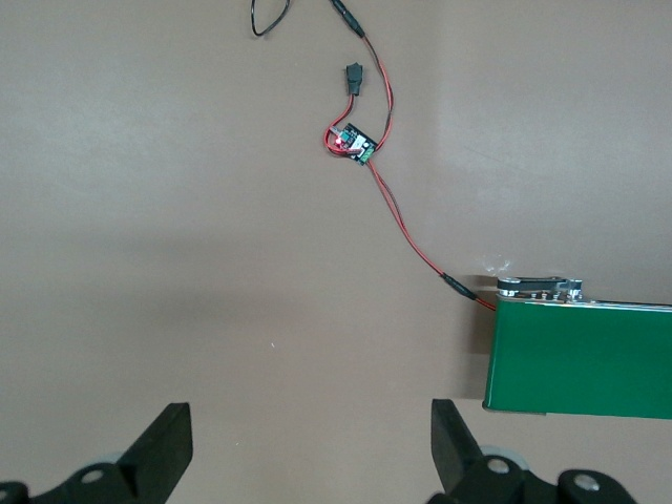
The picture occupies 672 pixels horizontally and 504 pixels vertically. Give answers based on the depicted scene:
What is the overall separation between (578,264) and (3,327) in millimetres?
838

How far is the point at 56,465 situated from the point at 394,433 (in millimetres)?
529

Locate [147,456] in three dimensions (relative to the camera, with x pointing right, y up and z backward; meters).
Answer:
(-0.055, -0.057, -0.115)

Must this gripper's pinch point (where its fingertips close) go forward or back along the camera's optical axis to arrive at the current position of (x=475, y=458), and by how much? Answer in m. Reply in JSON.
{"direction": "back", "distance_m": 0.051}

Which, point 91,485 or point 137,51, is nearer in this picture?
point 91,485

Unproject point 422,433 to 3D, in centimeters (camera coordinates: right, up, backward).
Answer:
(12.7, -27.0, -61.9)

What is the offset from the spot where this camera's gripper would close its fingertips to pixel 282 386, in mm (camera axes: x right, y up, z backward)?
(-74, -133, -444)

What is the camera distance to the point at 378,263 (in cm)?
57.7

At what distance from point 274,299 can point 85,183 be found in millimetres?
307

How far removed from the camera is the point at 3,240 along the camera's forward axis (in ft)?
1.878

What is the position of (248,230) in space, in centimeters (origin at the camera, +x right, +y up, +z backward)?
(-12.7, 3.7, -57.0)

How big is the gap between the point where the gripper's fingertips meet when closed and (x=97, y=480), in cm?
8.1

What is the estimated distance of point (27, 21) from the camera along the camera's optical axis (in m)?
0.526

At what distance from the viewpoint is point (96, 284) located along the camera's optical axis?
1.913ft

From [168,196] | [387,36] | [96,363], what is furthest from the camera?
[96,363]

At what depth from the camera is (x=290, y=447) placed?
0.624 meters

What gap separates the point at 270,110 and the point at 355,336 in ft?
1.104

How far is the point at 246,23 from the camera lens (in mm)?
525

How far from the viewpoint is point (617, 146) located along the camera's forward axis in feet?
1.796

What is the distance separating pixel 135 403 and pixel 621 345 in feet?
2.256

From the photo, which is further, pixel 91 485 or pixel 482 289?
pixel 482 289

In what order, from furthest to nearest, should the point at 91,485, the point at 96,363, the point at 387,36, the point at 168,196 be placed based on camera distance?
the point at 96,363, the point at 168,196, the point at 387,36, the point at 91,485

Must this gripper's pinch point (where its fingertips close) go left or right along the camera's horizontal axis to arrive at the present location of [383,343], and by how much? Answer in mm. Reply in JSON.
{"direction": "right", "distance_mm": 75}

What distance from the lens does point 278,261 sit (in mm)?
577

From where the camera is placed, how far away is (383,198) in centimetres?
56.2

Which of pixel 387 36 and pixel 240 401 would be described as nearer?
pixel 387 36

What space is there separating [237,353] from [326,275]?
0.176m
